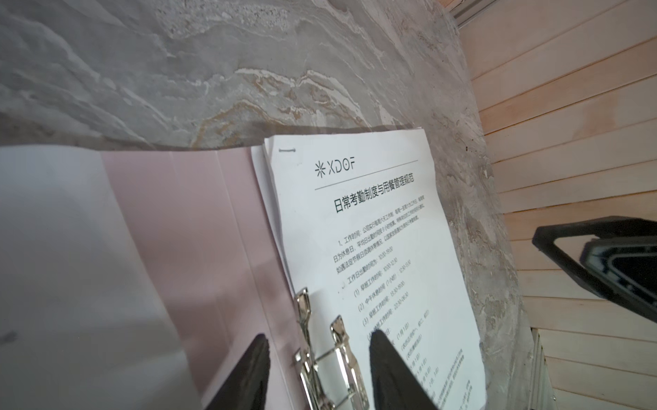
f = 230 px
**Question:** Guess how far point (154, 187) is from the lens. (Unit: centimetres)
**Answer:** 8.9 cm

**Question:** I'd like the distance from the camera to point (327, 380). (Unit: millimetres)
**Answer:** 126 mm

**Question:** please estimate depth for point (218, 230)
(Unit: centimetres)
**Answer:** 10.2 cm

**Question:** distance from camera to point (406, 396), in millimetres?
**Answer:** 62 mm

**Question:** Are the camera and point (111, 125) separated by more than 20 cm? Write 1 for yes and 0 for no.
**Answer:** 0

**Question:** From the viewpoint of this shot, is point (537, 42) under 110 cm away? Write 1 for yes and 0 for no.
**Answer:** 1

